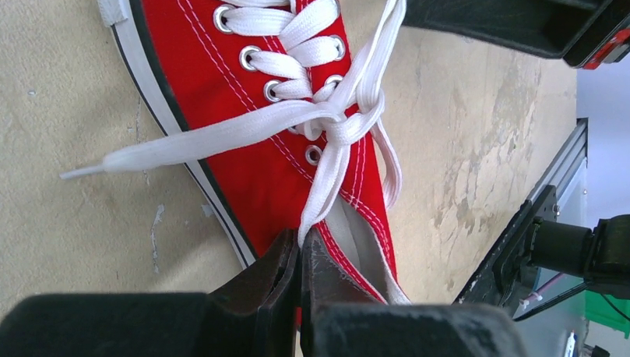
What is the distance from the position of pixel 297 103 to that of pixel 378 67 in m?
0.039

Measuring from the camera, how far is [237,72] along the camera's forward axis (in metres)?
0.128

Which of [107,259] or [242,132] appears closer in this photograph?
[242,132]

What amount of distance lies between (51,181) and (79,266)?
34 millimetres

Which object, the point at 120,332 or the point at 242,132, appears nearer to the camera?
the point at 120,332

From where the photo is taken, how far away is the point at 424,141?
272mm

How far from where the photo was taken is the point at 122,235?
13.7cm

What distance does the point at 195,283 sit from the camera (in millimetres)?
160

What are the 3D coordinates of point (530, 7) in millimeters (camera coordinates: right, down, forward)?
(95, -75, 144)

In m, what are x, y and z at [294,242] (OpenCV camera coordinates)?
(-0.007, 0.023, 0.123)

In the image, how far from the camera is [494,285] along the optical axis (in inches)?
15.64

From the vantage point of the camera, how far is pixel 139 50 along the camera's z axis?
112 mm

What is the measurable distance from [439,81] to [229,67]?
20.7 centimetres

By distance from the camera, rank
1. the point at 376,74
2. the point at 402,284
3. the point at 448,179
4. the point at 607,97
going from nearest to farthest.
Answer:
1. the point at 376,74
2. the point at 402,284
3. the point at 448,179
4. the point at 607,97

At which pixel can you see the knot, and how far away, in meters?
[339, 127], 0.121 meters

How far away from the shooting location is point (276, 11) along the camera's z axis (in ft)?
0.406

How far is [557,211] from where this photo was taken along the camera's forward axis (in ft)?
1.649

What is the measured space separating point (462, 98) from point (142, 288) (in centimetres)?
29.0
